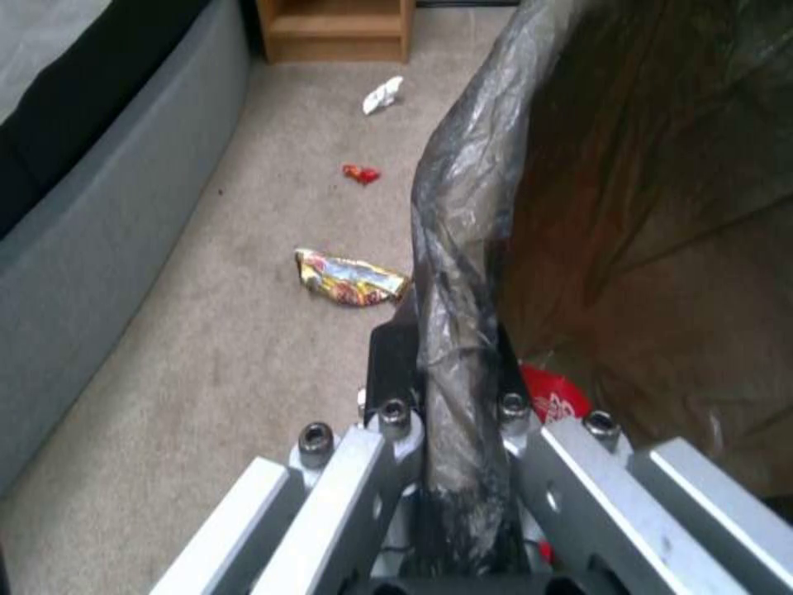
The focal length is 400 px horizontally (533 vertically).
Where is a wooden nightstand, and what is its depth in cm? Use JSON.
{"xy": [301, 30], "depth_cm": 113.4}
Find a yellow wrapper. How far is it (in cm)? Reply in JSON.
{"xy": [348, 282], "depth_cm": 68.8}
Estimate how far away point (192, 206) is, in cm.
82.7
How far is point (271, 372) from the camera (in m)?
0.630
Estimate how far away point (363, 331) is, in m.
0.661
